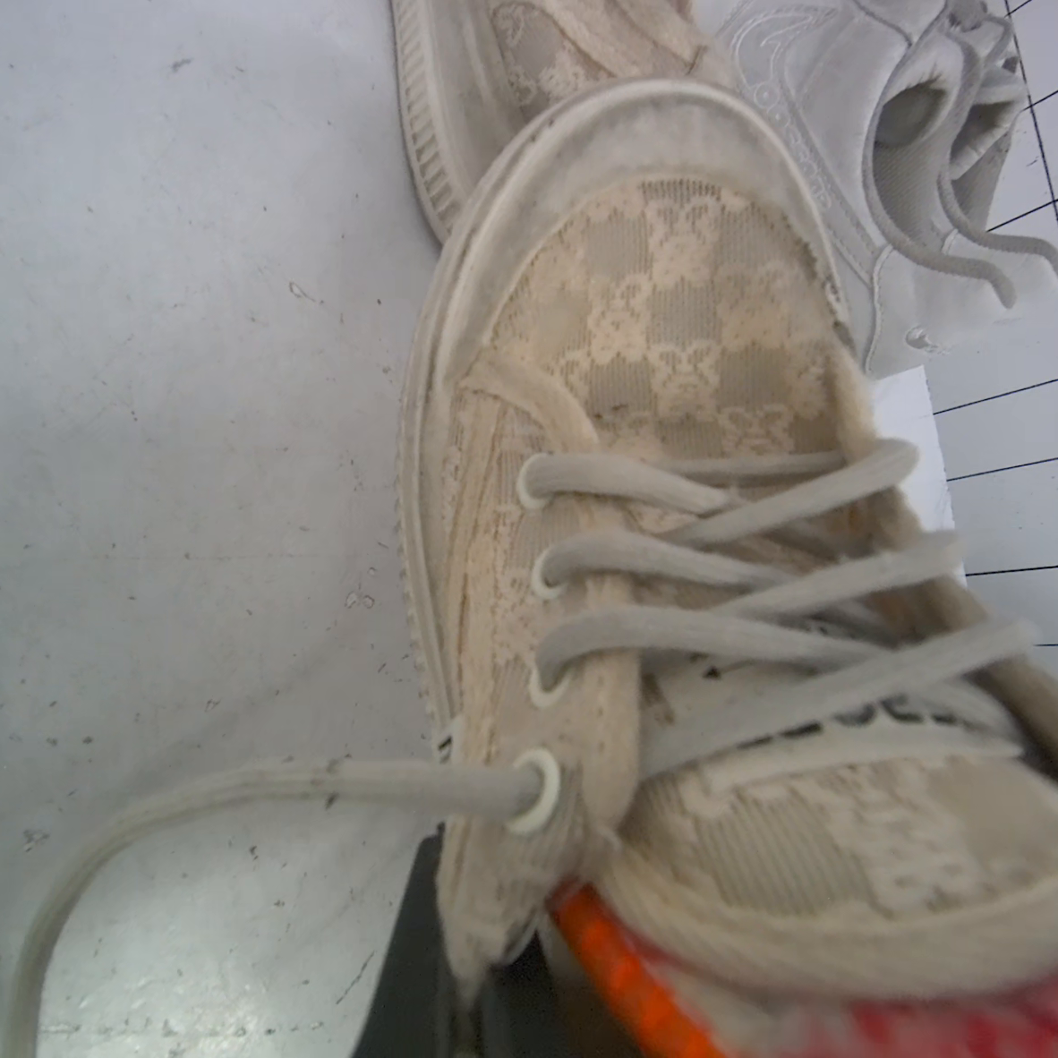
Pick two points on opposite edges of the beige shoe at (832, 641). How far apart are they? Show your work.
Actual span ≈ 12.7 cm
Edges: (783, 149), (869, 997)
Span in the image = √((869 - 783)² + (997 - 149)²) = 852 px
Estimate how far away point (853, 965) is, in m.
0.054
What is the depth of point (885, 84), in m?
0.214
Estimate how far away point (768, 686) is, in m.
0.072
